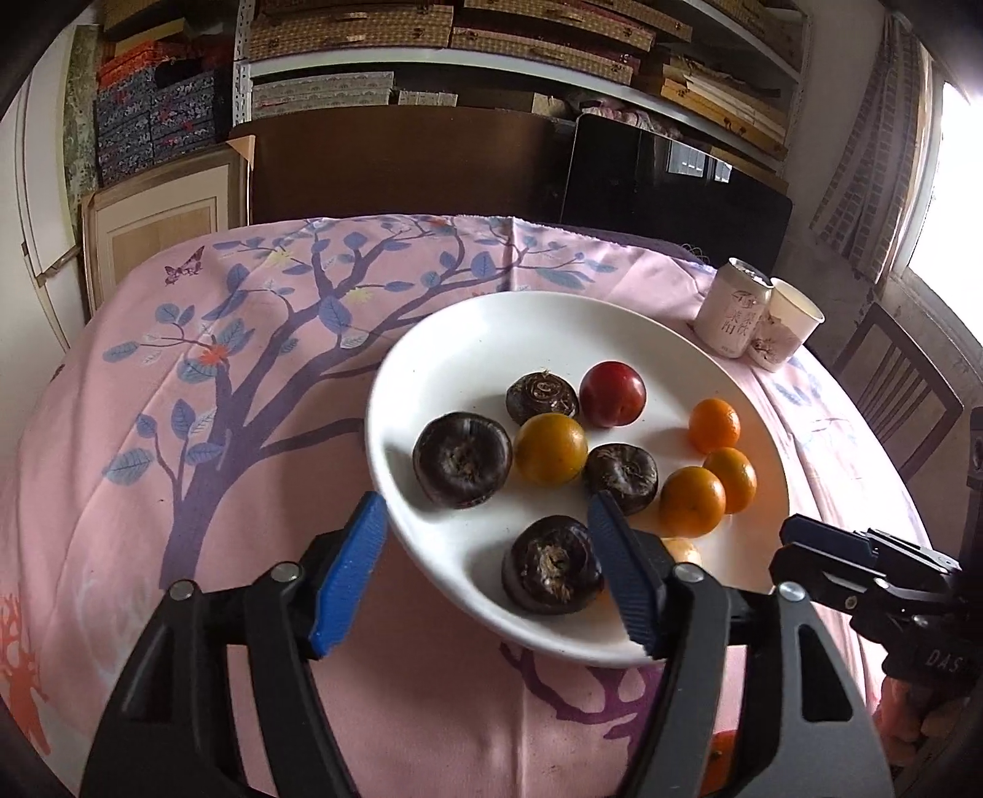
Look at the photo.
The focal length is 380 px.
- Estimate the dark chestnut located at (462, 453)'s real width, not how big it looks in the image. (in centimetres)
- Looks like 4.4 cm.
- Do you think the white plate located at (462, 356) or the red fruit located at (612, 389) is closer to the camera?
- It looks like the red fruit is nearer.
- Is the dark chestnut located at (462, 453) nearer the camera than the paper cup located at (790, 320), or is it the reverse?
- I'd say the dark chestnut.
